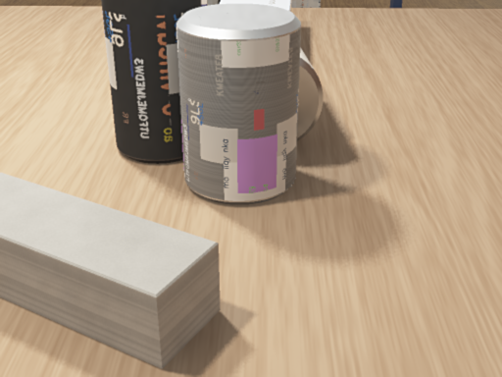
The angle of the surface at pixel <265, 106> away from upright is 0 deg.
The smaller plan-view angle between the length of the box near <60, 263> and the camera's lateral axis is 30 deg.
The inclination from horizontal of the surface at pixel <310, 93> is 90 deg.
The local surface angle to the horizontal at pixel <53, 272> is 90 deg.
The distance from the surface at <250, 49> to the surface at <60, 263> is 15.6 cm.
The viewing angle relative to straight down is 62 deg.
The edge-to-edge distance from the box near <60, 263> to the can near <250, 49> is 8.6 cm.
